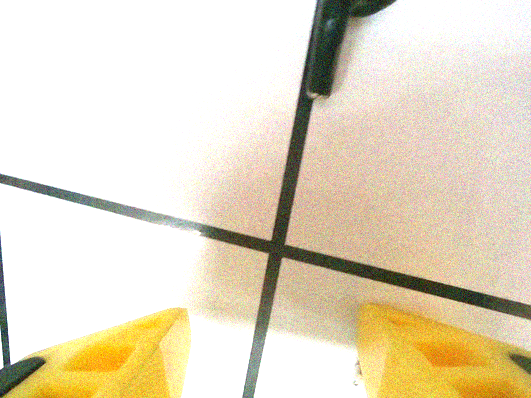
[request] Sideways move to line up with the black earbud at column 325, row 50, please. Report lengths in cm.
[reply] Right 1.1cm.
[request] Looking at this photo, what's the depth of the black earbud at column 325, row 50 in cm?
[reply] 7.2cm.
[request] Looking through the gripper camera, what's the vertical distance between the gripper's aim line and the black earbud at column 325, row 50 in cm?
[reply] Up 7.0cm.
